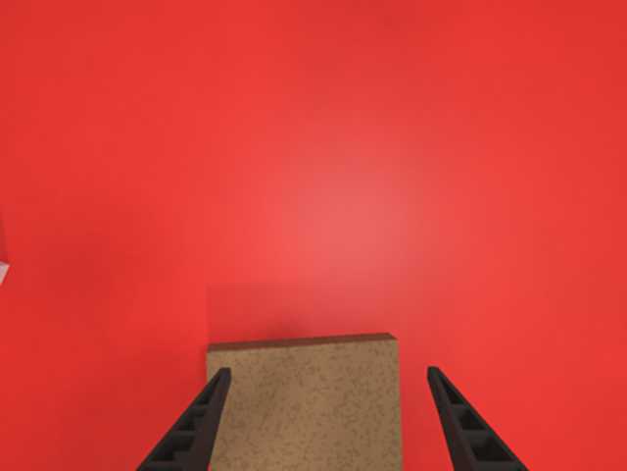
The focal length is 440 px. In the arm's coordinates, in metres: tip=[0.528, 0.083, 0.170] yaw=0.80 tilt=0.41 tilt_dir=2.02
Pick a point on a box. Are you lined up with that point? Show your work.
Box: pixel (310, 404)
Spot straight below the gripper: (294, 306)
Error right in the image ≈ 0.008 m
Error up in the image ≈ -0.060 m
Image right, in the arm's axes = (cos(yaw), sin(yaw)) = (cos(0.80), sin(0.80)) = (0.697, 0.717)
Image up, in the arm's axes = (-sin(yaw), cos(yaw)) = (-0.717, 0.697)
Move = error right × image right + error up × image up = 0.008 × (0.697, 0.717) + (-0.060) × (-0.717, 0.697) = (0.049, -0.036) m
Target = tip + move = (0.528, 0.083) + (0.049, -0.036) = (0.577, 0.047) m
Length of the move = √(0.049² + (-0.036)²) = 0.061 m
Lined up (within 0.02 m)? 0.061 ≥ 0.02, so no
